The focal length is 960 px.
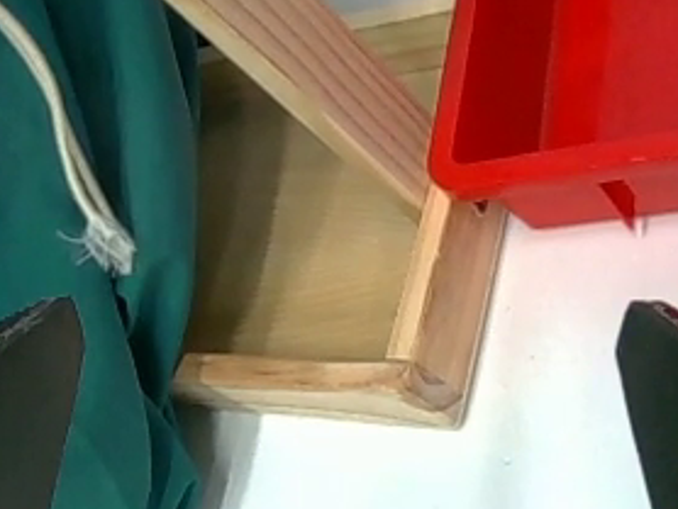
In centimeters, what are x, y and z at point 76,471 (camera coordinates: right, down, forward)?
(-12.3, 10.2, 45.0)

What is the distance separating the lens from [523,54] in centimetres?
49.8

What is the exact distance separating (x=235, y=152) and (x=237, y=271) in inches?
3.91

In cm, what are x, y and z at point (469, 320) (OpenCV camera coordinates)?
(6.4, 3.2, 46.5)

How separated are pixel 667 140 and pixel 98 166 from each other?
0.868 feet

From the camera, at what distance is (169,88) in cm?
47.1

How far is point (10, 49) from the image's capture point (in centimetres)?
42.6

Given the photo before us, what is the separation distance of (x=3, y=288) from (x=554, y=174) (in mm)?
259

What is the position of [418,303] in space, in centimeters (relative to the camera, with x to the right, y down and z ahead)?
(3.7, 2.2, 44.3)

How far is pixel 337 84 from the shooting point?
0.41m

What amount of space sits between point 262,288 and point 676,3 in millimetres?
283

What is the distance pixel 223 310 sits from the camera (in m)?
0.59

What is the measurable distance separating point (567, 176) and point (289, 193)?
0.24 metres

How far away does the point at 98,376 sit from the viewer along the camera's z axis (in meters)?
0.46

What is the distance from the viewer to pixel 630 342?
0.467ft

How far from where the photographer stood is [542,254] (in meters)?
0.47

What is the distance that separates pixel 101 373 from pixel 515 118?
241 mm

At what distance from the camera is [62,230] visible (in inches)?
17.97
